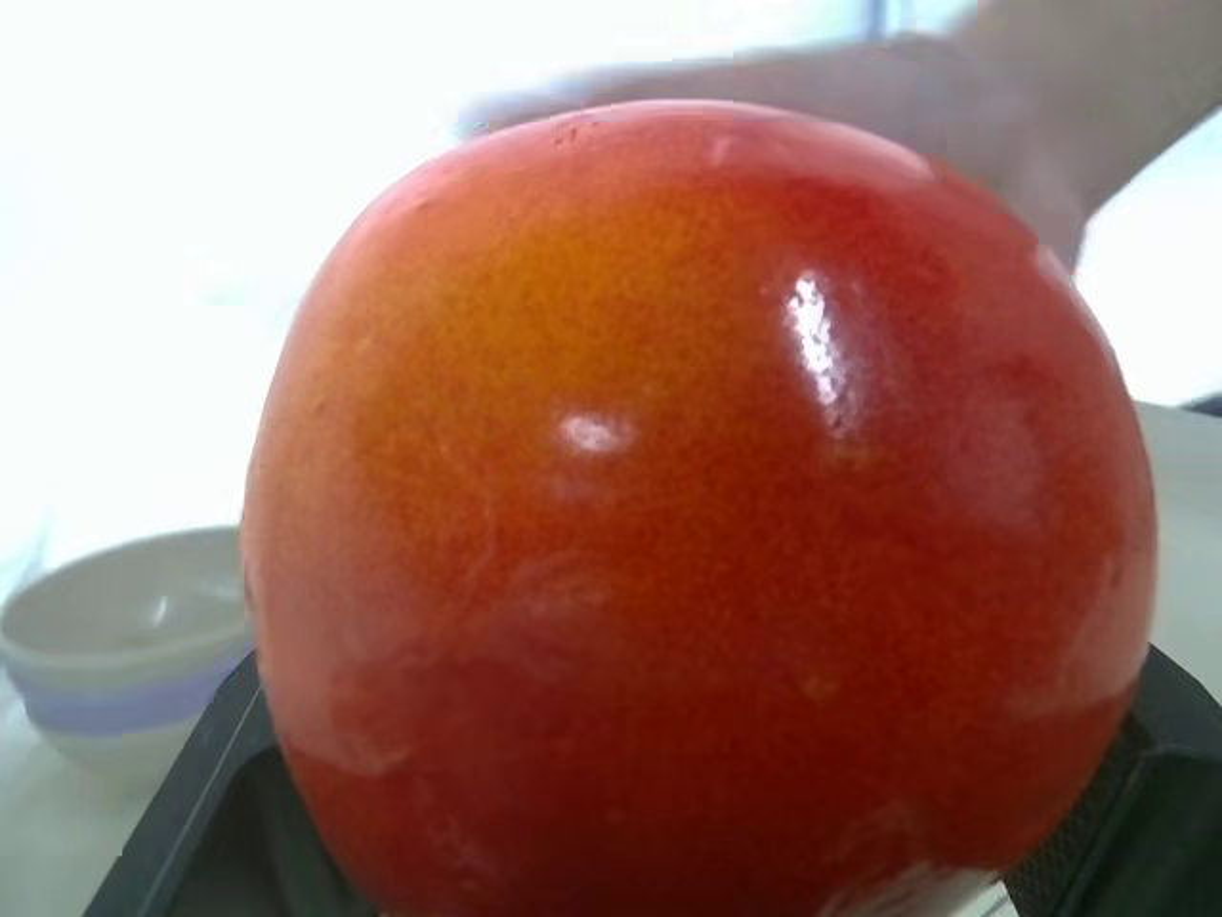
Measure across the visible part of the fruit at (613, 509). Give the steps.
True size ≈ 7.3 cm
Edge pixels: (245, 509), (1154, 509)
Size in the image = 1154 - 245 = 909 px
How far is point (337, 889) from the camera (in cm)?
6.6
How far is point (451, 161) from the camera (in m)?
0.061
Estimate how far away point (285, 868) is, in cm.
6.3
